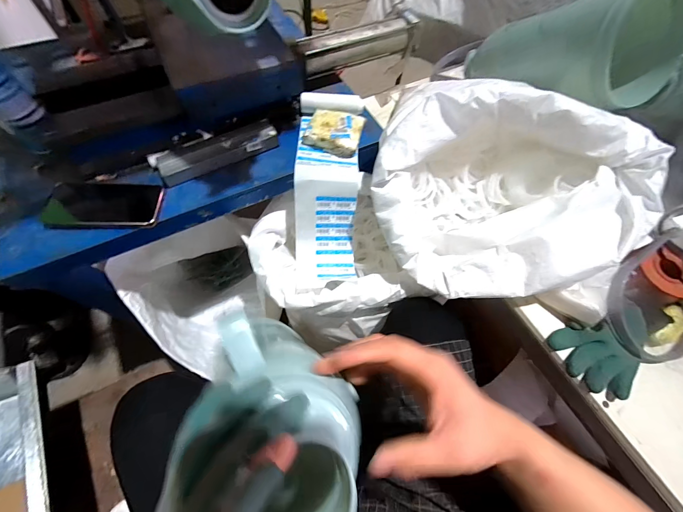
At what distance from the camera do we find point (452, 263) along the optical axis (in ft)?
1.566

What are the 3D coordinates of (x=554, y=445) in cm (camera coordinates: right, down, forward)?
(18.8, 16.7, 25.9)

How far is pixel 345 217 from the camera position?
1.805 feet

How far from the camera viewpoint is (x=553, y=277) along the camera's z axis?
422 mm

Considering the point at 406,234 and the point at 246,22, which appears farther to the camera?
the point at 406,234

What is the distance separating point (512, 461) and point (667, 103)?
70.5cm

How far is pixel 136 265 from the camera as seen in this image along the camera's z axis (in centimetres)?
65.6

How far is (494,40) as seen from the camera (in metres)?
0.589

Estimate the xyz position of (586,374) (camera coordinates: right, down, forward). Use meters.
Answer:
(0.371, 0.179, 0.446)

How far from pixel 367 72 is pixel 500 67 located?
93.6 cm

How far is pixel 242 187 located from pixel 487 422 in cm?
47.1

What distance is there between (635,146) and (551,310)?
0.890 feet

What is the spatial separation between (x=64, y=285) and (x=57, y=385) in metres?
0.718

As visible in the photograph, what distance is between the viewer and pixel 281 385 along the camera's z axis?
9.09 inches

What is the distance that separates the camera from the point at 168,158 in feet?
1.611

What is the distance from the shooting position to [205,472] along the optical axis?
17.8 centimetres

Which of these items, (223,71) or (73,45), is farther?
(73,45)

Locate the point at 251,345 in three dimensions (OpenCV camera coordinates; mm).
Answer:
(-79, 79, 258)

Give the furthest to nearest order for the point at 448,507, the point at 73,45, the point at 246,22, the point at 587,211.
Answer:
the point at 73,45 > the point at 587,211 > the point at 448,507 > the point at 246,22

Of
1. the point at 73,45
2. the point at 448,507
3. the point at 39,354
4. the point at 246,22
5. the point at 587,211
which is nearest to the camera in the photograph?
the point at 246,22

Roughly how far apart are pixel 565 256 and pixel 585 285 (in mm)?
92

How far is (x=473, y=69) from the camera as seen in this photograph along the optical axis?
0.646 m
